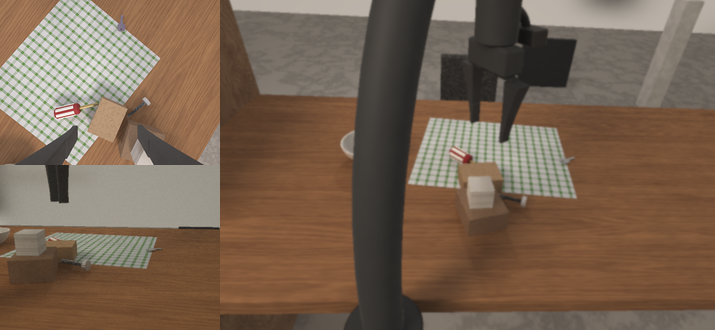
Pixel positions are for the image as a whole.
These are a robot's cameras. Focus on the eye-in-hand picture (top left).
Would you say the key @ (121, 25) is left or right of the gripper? right
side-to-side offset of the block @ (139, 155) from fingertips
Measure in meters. 0.052 m right
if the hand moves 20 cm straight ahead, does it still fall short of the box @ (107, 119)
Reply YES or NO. NO
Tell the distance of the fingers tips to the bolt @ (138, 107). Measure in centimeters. 12.3 cm
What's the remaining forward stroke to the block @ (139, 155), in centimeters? 4.3 cm
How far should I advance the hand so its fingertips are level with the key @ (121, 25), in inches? 4.4 in
